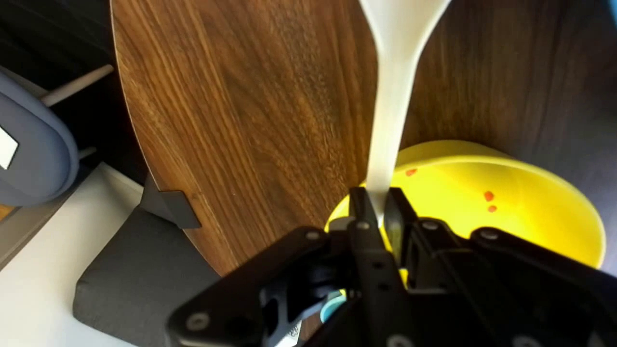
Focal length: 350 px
From the lens, the surface at <494, 73> is about twenty-three centimetres away.
Measured from the camera, the closer of the surface at <328, 165> and the surface at <16, 99> is the surface at <328, 165>.
The distance from the camera to the surface at <109, 260> is one hundred thirty-four centimetres.
The surface at <179, 82> appears at a camera distance of twenty-seven centimetres.
The surface at <136, 306> has a depth from the camera of one hundred twenty-nine centimetres.
The distance from the camera to the surface at <518, 220> is twenty-eight centimetres.
Measured in 3D, the distance from the surface at <179, 82> to the surface at <494, 73> is twenty-two centimetres.
